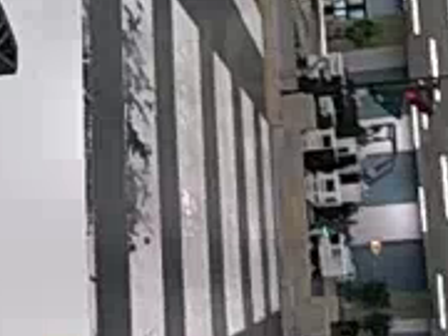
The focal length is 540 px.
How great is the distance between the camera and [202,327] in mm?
3445

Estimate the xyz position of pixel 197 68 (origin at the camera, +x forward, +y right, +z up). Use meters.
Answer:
(3.900, -0.187, 0.695)

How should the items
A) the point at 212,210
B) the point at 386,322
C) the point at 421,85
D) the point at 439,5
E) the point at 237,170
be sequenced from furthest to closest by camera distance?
1. the point at 386,322
2. the point at 439,5
3. the point at 421,85
4. the point at 237,170
5. the point at 212,210

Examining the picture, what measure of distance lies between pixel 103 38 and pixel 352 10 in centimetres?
1403.4

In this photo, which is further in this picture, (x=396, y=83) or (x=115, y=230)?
(x=396, y=83)

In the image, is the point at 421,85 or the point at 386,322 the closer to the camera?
the point at 421,85

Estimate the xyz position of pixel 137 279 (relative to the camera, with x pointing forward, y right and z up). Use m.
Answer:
(2.546, -0.411, -0.538)

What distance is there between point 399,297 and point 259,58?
9759 millimetres

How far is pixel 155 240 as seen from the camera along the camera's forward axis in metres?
2.81

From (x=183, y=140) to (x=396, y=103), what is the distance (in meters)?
3.99

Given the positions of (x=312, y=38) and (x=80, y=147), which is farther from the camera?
(x=312, y=38)

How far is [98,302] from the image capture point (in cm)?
214.4

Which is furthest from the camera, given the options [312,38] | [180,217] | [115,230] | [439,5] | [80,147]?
[312,38]

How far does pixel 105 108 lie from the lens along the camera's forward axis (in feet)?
7.92

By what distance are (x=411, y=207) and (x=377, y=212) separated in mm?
898

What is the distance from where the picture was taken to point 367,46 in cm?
1519.0

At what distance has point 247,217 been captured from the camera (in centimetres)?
506.3

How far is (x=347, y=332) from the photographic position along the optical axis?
14.28 m

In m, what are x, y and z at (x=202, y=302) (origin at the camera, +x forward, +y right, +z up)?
(3.498, -0.141, -0.888)

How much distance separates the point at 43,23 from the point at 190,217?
9.375 feet

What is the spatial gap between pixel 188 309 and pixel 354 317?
39.416ft

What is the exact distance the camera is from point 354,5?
15.39 metres

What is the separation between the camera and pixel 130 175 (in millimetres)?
2592
